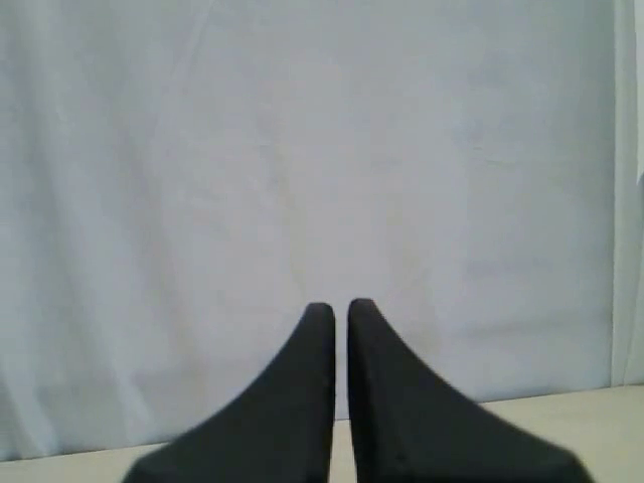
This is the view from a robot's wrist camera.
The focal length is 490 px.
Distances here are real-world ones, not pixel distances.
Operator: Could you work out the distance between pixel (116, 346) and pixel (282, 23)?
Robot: 20.6 in
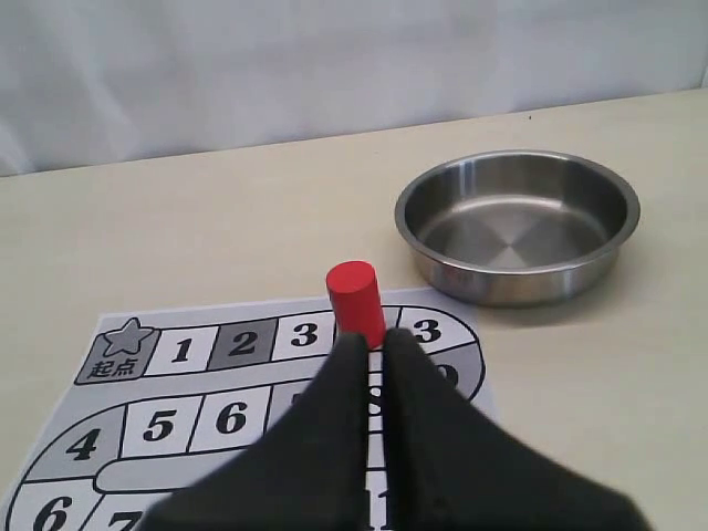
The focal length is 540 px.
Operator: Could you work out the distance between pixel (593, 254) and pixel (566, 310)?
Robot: 1.9 in
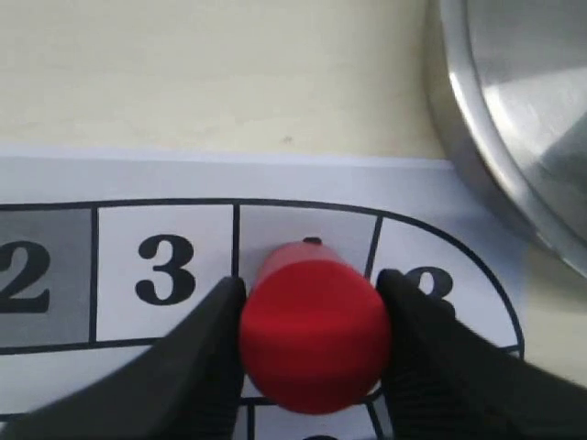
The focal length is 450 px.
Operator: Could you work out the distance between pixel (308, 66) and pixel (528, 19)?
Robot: 3.2 in
